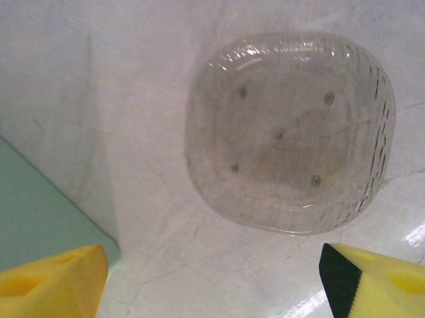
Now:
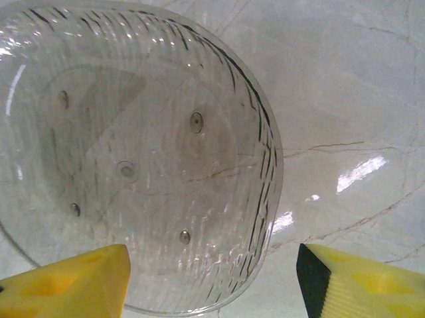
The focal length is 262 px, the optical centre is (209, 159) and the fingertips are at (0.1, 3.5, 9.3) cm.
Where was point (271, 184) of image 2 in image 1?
[383, 134]
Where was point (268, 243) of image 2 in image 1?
[381, 180]
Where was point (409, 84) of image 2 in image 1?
out of view
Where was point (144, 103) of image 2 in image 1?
[293, 90]
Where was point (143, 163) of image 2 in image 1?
[288, 128]
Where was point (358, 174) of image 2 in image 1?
out of view
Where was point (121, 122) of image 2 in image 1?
[277, 103]
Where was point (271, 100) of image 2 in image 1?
[387, 73]
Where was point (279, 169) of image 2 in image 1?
[391, 122]
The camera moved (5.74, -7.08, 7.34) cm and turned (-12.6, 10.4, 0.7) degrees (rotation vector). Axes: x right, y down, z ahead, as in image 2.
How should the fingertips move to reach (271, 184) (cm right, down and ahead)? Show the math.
Same point in image 1: (383, 134)
Lens distortion: small
Corrected for the turn = (383, 134) rotated by (12.6, -10.4, -0.7) degrees = (326, 77)
Parallax in y = 77 - 184 = -107 px
Pixels from centre = 77 - 159 = -82 px
Depth = (focal length * move down - pixels from centre * move ahead) / parallax = (262 * (-7.08) - (-82) * 7.34) / (-107) = (-1854.96 - (-601.88)) / (-107) = -1253.08 / (-107) = 11.7 cm
Right of the camera = (x - centre x) * depth / focal length = (271 - 209) * 11.7 / 262 = 2.8 cm
Down from the camera = (y - centre y) * depth / focal length = (184 - 159) * 11.7 / 262 = 1.1 cm
From the fingertips = (right, down, depth) - fingertips = (2.8, 1.1, 11.7) - (0.1, 3.5, 9.3) = (2.7, -2.4, 2.4) cm
Is that point where the fingertips would close? no
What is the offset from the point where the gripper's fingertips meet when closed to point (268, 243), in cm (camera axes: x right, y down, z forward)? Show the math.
Same point in image 1: (381, 180)
Lens distortion: small
Corrected for the turn = (381, 180) rotated by (12.6, -10.4, -0.7) degrees = (320, 121)
Parallax in y = 121 - 243 = -122 px
Pixels from centre = 121 - 159 = -38 px
Depth = (focal length * move down - pixels from centre * move ahead) / parallax = (262 * (-7.08) - (-38) * 7.34) / (-122) = (-1854.96 - (-278.92)) / (-122) = -1576.04 / (-122) = 12.9 cm
Right of the camera = (x - centre x) * depth / focal length = (268 - 209) * 12.9 / 262 = 2.9 cm
Down from the camera = (y - centre y) * depth / focal length = (243 - 159) * 12.9 / 262 = 4.1 cm
From the fingertips = (right, down, depth) - fingertips = (2.9, 4.1, 12.9) - (0.1, 3.5, 9.3) = (2.8, 0.6, 3.6) cm
Is that point where the fingertips would close? no
